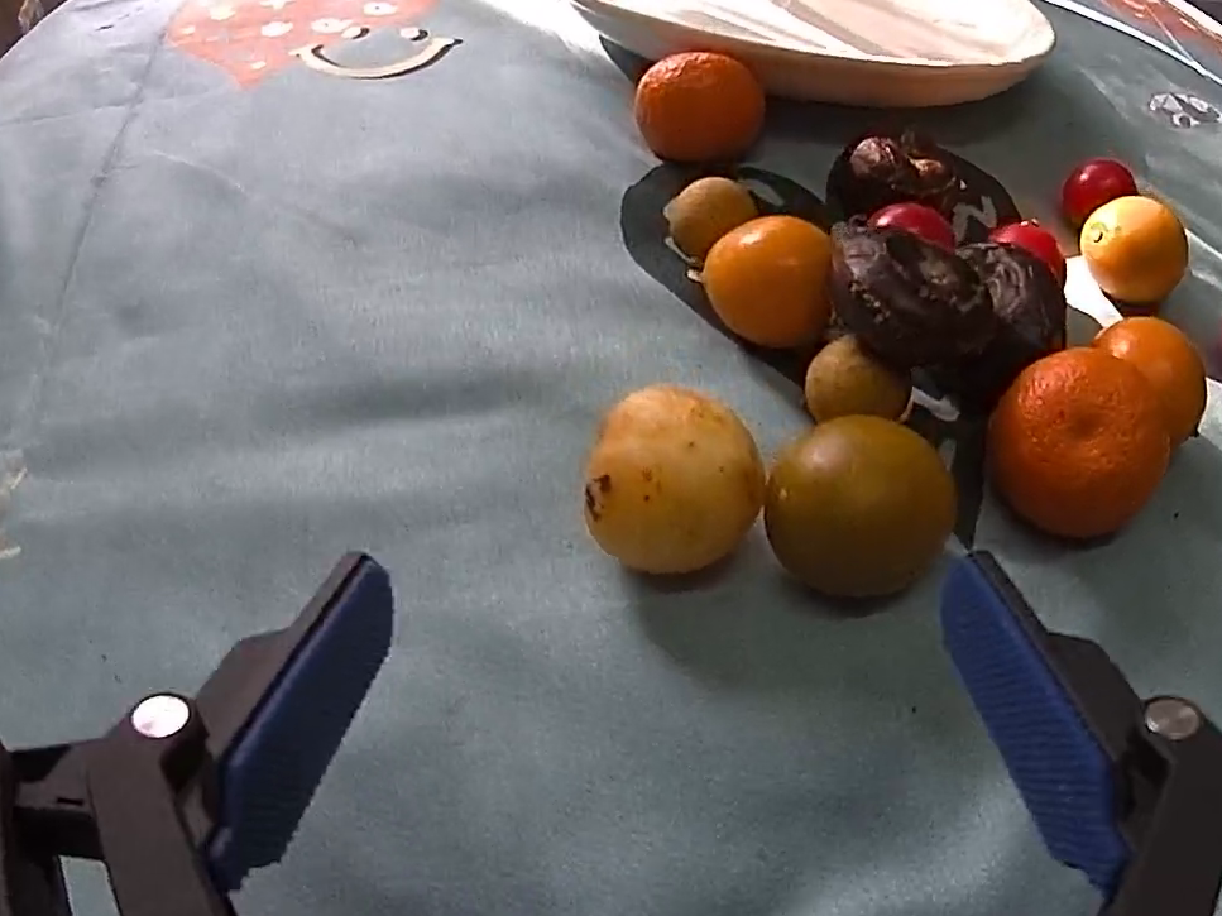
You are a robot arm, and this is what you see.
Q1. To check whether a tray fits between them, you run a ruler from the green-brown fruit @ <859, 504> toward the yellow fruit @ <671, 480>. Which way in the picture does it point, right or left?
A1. left

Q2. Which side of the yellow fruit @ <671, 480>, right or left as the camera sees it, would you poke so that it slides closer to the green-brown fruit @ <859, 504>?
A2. left

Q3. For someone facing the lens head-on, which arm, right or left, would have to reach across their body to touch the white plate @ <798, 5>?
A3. right

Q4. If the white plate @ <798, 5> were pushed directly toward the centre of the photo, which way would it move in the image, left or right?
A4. left

